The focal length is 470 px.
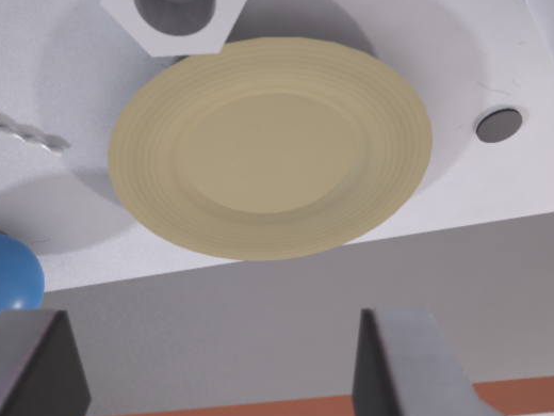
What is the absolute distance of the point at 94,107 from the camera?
19.5 centimetres

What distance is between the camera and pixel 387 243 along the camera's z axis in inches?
11.79

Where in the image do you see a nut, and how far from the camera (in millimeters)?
(170, 18), 155 millimeters

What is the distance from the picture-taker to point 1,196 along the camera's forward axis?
0.234 m

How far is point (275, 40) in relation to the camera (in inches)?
6.34

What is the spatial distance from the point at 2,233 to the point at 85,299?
8.5cm

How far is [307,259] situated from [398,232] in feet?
0.199

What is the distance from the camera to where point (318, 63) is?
0.172m

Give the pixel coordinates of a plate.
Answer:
(270, 148)

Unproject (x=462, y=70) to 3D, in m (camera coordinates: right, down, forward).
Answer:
(0.078, -0.057, 0.196)

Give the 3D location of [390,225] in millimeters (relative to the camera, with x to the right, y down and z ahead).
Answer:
(68, 10, 283)

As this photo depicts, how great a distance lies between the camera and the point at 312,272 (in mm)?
321

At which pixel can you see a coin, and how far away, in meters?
[499, 125], 0.220 meters

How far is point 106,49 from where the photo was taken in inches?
6.86

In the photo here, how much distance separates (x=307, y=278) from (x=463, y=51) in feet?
0.610

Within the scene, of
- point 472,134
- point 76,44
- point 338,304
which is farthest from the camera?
point 338,304

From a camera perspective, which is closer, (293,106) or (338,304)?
(293,106)

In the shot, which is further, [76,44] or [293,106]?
[293,106]

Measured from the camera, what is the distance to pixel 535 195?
271mm
